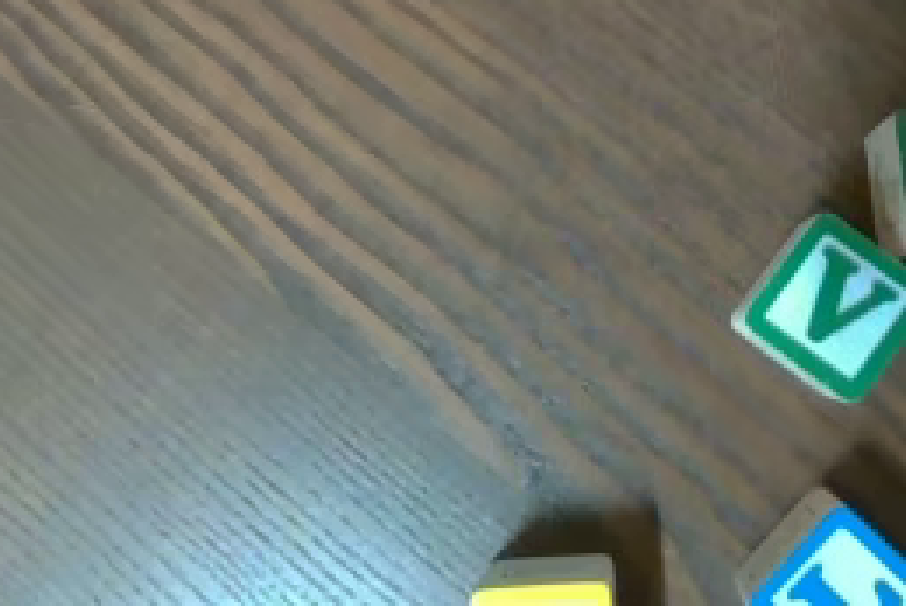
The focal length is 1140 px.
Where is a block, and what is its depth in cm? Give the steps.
Location: (834, 306)
Endpoints: (773, 264), (894, 353)
Size in pixels = √((894 - 773)² + (353 - 264)²) = 150 px
Actual size ≈ 3.1 cm
Distance = focal length · actual size / size in pixels = 1140 · 3.1 / 150 = 23.6 cm
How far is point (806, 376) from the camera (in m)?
0.245
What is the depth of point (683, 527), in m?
0.270
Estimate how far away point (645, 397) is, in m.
0.272
